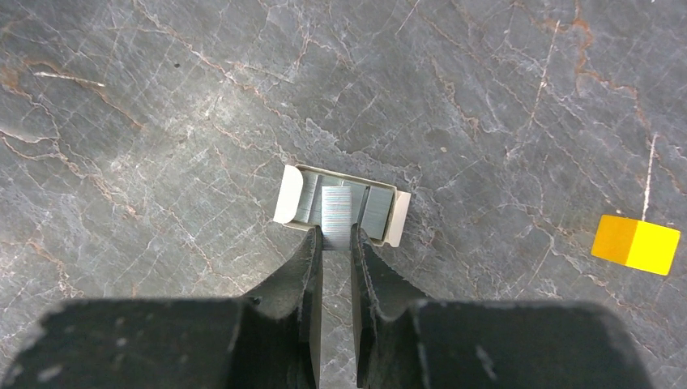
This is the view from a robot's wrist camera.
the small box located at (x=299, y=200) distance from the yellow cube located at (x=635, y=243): 17.7 cm
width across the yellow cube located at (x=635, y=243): 2.4 cm
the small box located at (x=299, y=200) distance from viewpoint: 17.2 cm
